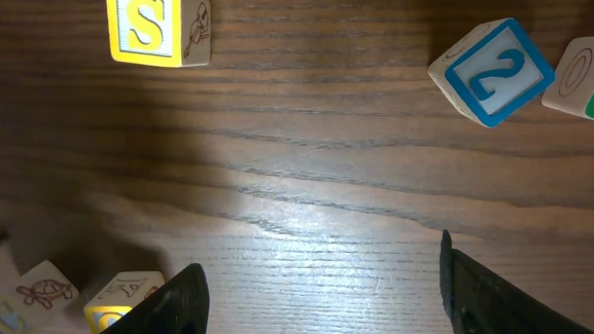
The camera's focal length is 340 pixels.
(1) If a torch held at the camera lights two identical objects, which ends up lit more weakly, the turtle drawing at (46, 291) or the block at (159, 14)?
Solution: the turtle drawing
(2) To line the turtle drawing up horizontally with the block at (159, 14) in the image, which way should it slide, left or right?
Solution: right
(3) Suppose someone at the camera is told the block at (159, 14) is leftward of the turtle drawing. Were they told the truth?
Solution: no
(4) Suppose you skip the turtle drawing except when it is farther from the camera than the block at (159, 14). Do you skip the turtle drawing?
Solution: no
(5) If fog creeps into the image from the bottom edge, which of the turtle drawing or the block at (159, 14) is swallowed first?
Solution: the turtle drawing
